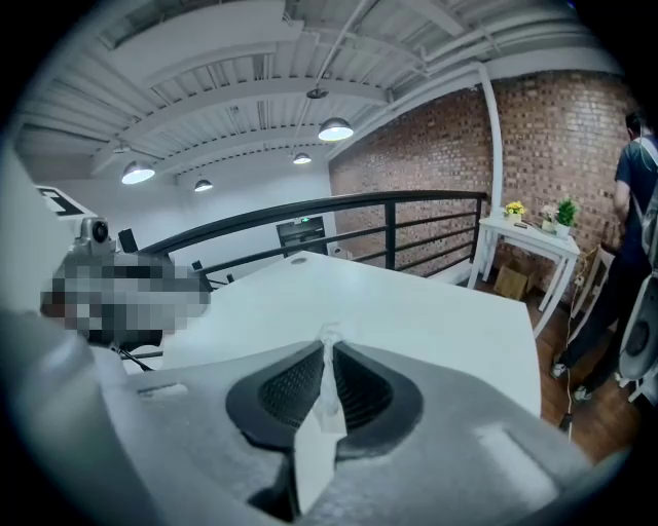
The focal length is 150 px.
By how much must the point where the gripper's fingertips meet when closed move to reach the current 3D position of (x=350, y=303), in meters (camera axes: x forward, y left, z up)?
(0.246, -0.050, -0.034)

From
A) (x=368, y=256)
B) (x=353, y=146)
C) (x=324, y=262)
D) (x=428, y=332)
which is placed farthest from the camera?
(x=353, y=146)

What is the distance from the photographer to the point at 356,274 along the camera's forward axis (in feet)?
1.519

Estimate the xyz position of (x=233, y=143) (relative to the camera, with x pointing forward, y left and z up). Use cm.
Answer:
(284.6, 236.8, 299.2)

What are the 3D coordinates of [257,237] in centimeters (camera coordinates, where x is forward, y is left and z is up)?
(524.8, 264.6, 101.4)

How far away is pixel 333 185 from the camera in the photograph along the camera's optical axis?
5.589 meters

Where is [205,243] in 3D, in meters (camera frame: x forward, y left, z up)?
(4.467, 4.318, 0.757)

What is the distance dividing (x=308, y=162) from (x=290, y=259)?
228.66 inches

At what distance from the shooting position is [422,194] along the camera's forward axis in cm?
98.8

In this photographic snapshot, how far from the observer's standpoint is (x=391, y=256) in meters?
1.090

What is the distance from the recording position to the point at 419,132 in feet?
6.044

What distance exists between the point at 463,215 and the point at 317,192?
5.176 meters

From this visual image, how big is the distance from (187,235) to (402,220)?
326.0 cm

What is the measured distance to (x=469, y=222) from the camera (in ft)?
5.512

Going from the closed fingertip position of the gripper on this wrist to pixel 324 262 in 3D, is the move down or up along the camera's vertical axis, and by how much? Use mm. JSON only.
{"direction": "up", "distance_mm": 66}

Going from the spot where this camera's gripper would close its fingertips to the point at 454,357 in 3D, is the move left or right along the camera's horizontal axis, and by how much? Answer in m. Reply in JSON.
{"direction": "right", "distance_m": 0.200}

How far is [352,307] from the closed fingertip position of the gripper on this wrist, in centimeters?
24.1

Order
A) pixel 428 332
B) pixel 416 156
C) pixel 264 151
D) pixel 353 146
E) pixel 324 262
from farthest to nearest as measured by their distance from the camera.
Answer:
pixel 264 151
pixel 353 146
pixel 416 156
pixel 324 262
pixel 428 332

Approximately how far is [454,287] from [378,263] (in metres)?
3.624

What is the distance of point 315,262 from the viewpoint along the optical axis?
23.19 inches

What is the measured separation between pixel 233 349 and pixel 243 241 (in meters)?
5.667

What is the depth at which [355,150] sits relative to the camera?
3.634 meters

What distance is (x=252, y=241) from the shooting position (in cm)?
519.8

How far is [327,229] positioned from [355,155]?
10.495ft

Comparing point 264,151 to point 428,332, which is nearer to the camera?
point 428,332

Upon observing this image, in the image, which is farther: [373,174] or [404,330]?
[373,174]
